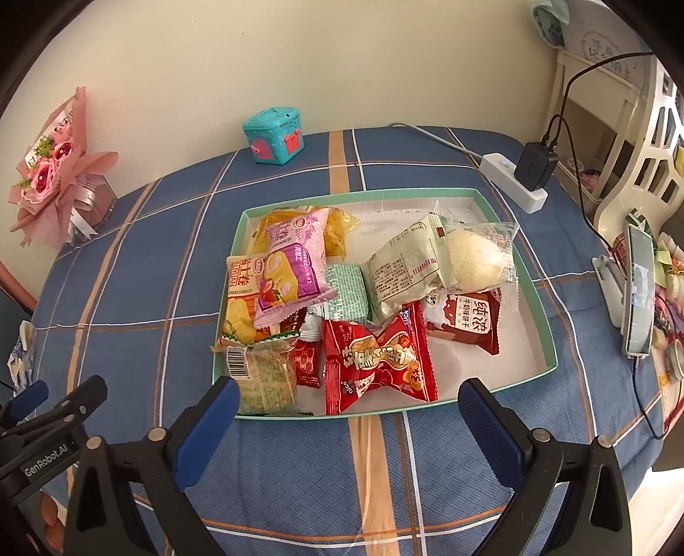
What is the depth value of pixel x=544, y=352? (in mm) around 185 millimeters
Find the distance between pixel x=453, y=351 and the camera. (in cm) around 21.2 centimeters
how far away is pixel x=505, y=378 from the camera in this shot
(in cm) around 19.4 centimeters
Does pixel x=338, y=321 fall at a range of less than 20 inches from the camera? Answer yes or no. yes
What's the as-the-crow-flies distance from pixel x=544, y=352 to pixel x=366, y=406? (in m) around 0.168 meters
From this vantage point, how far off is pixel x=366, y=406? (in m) around 0.197 meters
